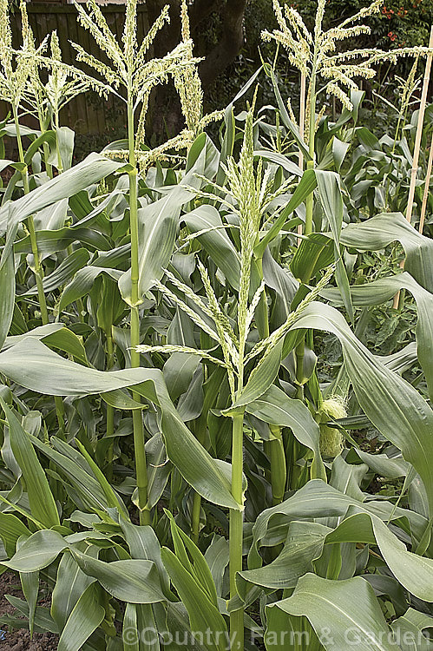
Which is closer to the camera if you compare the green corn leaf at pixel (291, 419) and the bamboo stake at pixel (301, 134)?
the green corn leaf
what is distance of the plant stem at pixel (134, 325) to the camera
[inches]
69.5 inches
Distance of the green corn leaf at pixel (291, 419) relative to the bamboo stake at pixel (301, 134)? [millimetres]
823 millimetres
